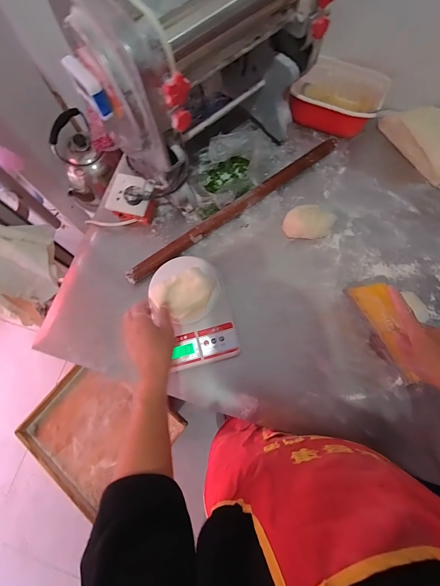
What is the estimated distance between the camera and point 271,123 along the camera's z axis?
64.4cm

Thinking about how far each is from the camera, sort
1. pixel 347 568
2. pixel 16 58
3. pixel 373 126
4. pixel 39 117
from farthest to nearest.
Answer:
pixel 39 117 > pixel 16 58 > pixel 373 126 > pixel 347 568

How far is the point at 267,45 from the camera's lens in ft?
1.770

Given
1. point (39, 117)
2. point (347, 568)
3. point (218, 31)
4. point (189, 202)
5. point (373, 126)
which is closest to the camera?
point (347, 568)

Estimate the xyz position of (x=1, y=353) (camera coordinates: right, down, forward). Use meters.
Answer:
(-1.102, 0.304, 1.440)

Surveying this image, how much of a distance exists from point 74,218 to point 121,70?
39.47 inches

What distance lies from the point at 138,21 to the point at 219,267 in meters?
0.392

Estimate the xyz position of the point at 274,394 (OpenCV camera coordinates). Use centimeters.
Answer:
(10.0, 18.8, 52.9)

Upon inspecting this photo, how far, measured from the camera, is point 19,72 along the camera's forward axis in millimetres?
853

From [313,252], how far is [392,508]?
1.515 ft

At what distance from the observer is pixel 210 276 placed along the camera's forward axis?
0.567 m

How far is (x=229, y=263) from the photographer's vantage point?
2.006 feet

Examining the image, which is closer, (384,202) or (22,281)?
(384,202)

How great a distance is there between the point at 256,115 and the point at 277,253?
345 mm

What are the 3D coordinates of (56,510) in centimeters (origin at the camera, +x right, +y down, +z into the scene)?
(-69.6, 92.6, 121.7)

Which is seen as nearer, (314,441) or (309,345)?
(314,441)

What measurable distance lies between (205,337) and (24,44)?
102.2cm

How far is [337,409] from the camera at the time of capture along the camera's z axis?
1.693ft

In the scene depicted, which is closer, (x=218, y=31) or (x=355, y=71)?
(x=218, y=31)

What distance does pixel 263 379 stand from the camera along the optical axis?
537mm

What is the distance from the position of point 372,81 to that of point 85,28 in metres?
0.597

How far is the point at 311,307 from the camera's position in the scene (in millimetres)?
576

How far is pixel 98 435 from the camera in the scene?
0.895 m
